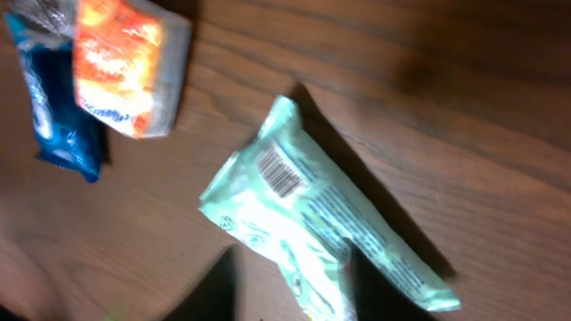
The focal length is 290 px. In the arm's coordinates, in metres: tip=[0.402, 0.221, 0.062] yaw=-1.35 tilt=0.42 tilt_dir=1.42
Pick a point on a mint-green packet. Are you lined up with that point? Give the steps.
Mint-green packet: at (282, 200)
Going straight down, the gripper lands at: (319, 210)
Gap right in the image ≈ -0.018 m
Gap up in the image ≈ 0.003 m
Image right, in the arm's axes = (cos(yaw), sin(yaw)) = (cos(-1.35), sin(-1.35)) = (0.219, -0.976)
Image up, in the arm's axes = (-sin(yaw), cos(yaw)) = (0.976, 0.219)
Move = gap right * image right + gap up * image up = -0.018 * (0.219, -0.976) + 0.003 * (0.976, 0.219) = (-0.001, 0.018) m
New position = tip + move = (0.402, 0.221) + (-0.001, 0.018) = (0.401, 0.239) m
Distance to move = sqrt((-0.001)^2 + 0.018^2) = 0.018 m
Lined up (within 0.02 m)? 0.018 < 0.02, so yes
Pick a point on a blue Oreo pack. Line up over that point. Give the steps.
Blue Oreo pack: at (66, 128)
Going straight down, the gripper lands at: (319, 210)
Gap right in the image ≈ -0.172 m
Gap up in the image ≈ 0.026 m
Image right, in the arm's axes = (cos(yaw), sin(yaw)) = (cos(-1.35), sin(-1.35)) = (0.219, -0.976)
Image up, in the arm's axes = (-sin(yaw), cos(yaw)) = (0.976, 0.219)
Move = gap right * image right + gap up * image up = -0.172 * (0.219, -0.976) + 0.026 * (0.976, 0.219) = (-0.012, 0.174) m
New position = tip + move = (0.402, 0.221) + (-0.012, 0.174) = (0.390, 0.395) m
Distance to move = sqrt((-0.012)^2 + 0.174^2) = 0.174 m
Lined up to begin with (within 0.02 m)? 0.174 >= 0.02, so no
